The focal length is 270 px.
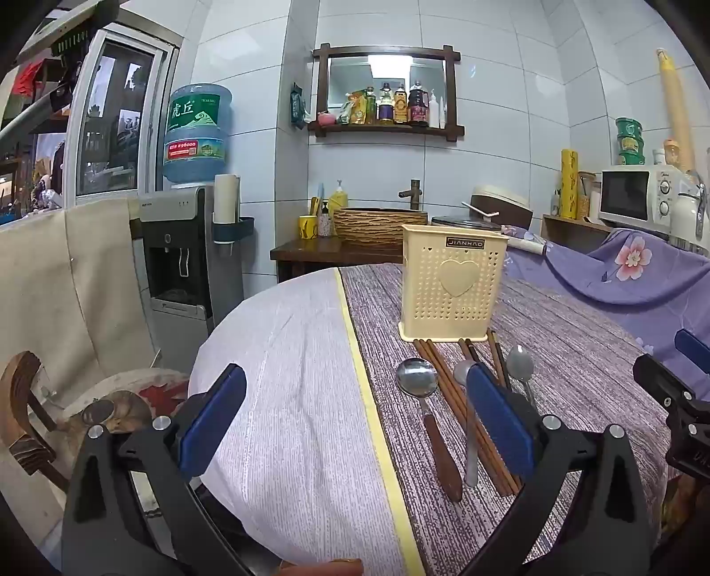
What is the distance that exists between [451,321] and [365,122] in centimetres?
113.0

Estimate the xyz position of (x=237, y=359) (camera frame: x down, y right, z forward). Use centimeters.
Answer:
(9.2, -14.7, 31.1)

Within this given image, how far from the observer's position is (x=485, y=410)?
0.088 metres

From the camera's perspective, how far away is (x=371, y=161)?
49.52 inches

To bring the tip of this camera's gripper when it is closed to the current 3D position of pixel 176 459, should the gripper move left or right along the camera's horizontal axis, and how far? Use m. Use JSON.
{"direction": "left", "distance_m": 0.050}

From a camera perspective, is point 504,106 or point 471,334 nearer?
point 471,334

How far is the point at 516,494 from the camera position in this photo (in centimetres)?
13.2

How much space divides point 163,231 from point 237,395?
956 mm

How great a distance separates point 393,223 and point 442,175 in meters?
0.538

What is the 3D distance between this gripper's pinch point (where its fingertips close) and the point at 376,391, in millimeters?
159

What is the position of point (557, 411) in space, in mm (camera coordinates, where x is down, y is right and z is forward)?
(133, 215, 207)

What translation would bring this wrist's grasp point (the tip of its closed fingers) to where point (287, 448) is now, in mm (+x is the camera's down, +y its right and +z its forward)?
(98, -55, 60)

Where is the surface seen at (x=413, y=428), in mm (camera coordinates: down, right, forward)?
(127, 52, 217)

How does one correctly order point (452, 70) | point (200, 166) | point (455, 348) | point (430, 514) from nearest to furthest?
point (430, 514), point (455, 348), point (200, 166), point (452, 70)

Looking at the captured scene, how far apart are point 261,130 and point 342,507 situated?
3.717 feet

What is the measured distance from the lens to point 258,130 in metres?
0.900

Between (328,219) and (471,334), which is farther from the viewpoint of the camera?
(328,219)

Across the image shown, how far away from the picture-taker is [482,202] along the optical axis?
1045 millimetres

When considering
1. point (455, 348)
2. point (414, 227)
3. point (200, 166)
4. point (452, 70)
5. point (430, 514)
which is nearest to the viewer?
point (430, 514)

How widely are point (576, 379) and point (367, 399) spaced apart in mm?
272

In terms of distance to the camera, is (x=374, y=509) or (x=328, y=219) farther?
(x=328, y=219)

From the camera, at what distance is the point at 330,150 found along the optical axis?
4.146 ft

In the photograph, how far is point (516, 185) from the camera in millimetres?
1180

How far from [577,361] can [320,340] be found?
378 millimetres

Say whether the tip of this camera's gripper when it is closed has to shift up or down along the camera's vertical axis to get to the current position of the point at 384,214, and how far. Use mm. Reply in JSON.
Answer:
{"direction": "up", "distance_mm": 282}

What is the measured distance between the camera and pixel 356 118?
3.668 ft

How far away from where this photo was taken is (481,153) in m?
1.161
